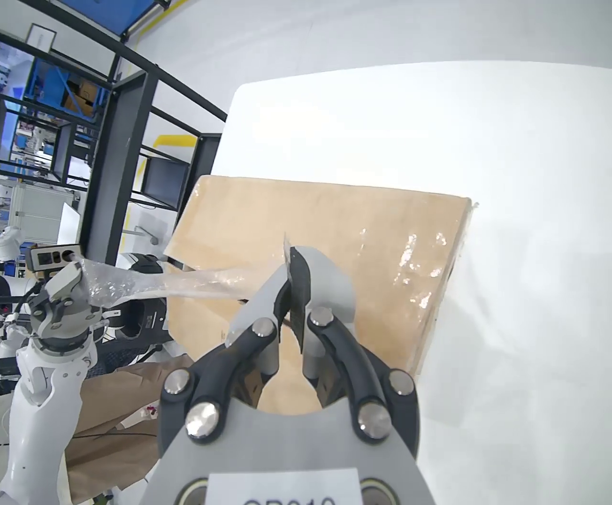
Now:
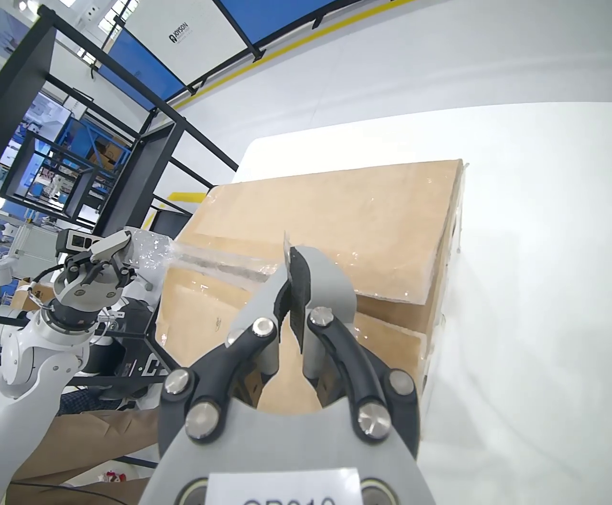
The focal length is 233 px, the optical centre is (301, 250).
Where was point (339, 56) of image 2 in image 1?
out of view
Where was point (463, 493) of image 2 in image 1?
[440, 456]
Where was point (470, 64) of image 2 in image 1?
out of view
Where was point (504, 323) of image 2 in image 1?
[496, 323]
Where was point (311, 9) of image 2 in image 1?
out of view
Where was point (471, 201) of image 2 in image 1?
[486, 188]
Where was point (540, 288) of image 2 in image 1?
[539, 293]
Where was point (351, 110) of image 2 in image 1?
[355, 25]
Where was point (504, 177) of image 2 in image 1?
[527, 162]
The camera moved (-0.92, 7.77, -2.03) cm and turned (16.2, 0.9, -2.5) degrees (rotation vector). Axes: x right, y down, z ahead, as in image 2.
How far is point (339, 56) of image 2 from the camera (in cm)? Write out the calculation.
Match in image 1: out of view, so can't triangulate
Depth ~ 165.6 cm
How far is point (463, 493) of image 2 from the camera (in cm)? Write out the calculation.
Match in image 1: (440, 456)
Lens distortion: too large to triangulate
Depth ~ 20.6 cm
